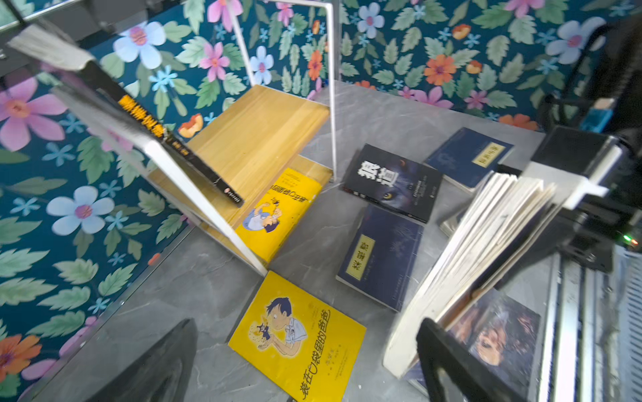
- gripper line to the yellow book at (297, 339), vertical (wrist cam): 12 inches down
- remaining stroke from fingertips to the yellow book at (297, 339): 8 inches
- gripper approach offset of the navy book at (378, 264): 12 inches
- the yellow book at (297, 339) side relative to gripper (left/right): left
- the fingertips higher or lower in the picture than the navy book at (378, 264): lower
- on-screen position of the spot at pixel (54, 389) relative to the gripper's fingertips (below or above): below
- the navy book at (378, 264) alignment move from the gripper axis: 6 inches right, then 9 inches down
